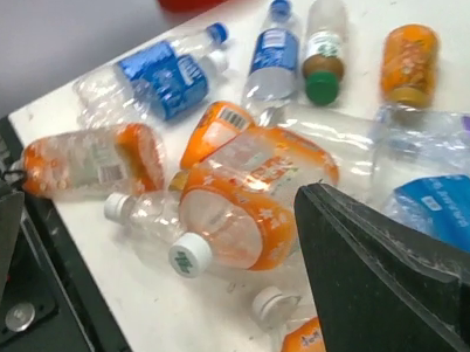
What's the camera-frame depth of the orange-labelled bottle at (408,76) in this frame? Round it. 22 in.
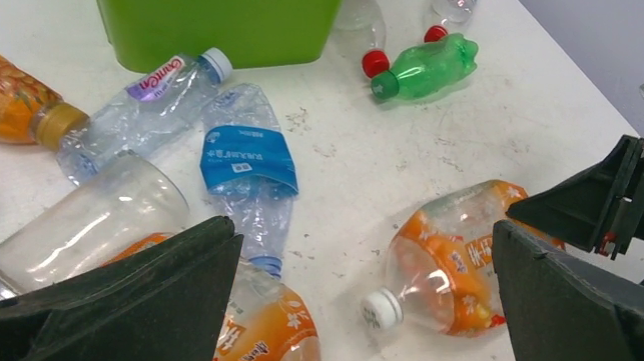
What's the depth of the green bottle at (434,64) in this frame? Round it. 21 in.
